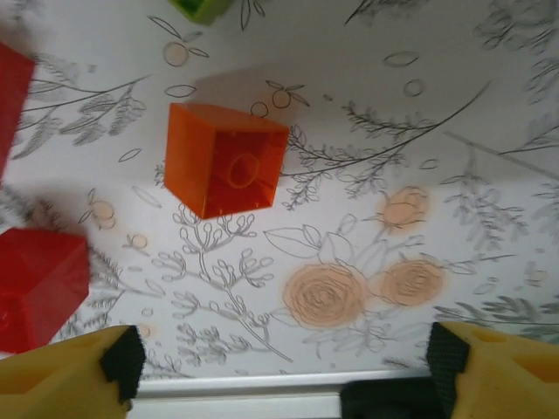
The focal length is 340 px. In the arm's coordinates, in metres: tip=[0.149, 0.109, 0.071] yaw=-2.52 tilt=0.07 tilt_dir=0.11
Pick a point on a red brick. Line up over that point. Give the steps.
Red brick: pixel (39, 283)
Where the gripper would land: (292, 236)
Error right in the image ≈ -0.091 m
Error up in the image ≈ -0.003 m
Image right, in the arm's axes = (cos(yaw), sin(yaw)) = (cos(-2.52), sin(-2.52)) = (-0.813, -0.582)
Image up, in the arm's axes = (-sin(yaw), cos(yaw)) = (0.582, -0.813)
Move = error right × image right + error up × image up = -0.091 × (-0.813, -0.582) + (-0.003) × (0.582, -0.813) = (0.072, 0.055) m
Target = tip + move = (0.149, 0.109) + (0.072, 0.055) = (0.221, 0.164) m
Distance to move = √(0.072² + 0.055²) = 0.091 m
Lined up already (within 0.02 m)? 0.091 ≥ 0.02, so no
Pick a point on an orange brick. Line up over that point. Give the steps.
Orange brick: pixel (225, 159)
Where the gripper would land: (292, 236)
Error right in the image ≈ -0.021 m
Error up in the image ≈ 0.041 m
Image right, in the arm's axes = (cos(yaw), sin(yaw)) = (cos(-2.52), sin(-2.52)) = (-0.813, -0.582)
Image up, in the arm's axes = (-sin(yaw), cos(yaw)) = (0.582, -0.813)
Move = error right × image right + error up × image up = -0.021 × (-0.813, -0.582) + 0.041 × (0.582, -0.813) = (0.041, -0.021) m
Target = tip + move = (0.149, 0.109) + (0.041, -0.021) = (0.190, 0.088) m
Distance to move = √(0.041² + (-0.021)²) = 0.046 m
Lined up already (within 0.02 m)? 0.046 ≥ 0.02, so no
